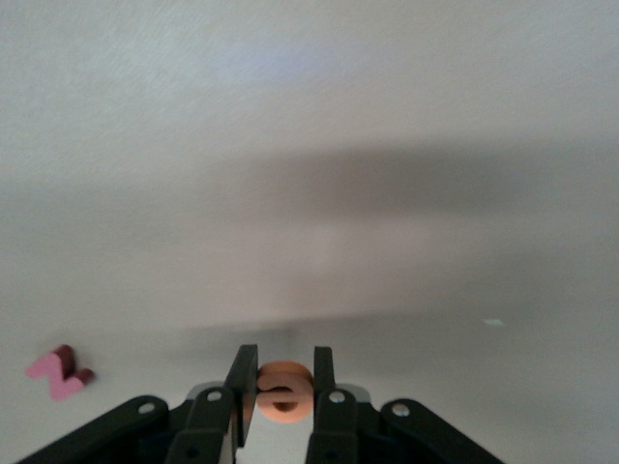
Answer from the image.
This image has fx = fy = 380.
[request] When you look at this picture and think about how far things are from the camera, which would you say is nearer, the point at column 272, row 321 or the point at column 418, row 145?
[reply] The point at column 418, row 145
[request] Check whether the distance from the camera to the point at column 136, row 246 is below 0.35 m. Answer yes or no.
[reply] Yes
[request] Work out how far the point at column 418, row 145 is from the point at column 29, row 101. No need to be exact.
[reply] 0.16 m
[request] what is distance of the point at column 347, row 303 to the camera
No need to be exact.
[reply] 0.18 m
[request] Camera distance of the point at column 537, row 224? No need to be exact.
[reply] 0.17 m
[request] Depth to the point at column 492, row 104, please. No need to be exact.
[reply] 0.15 m
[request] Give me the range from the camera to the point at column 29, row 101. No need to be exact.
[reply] 0.15 m
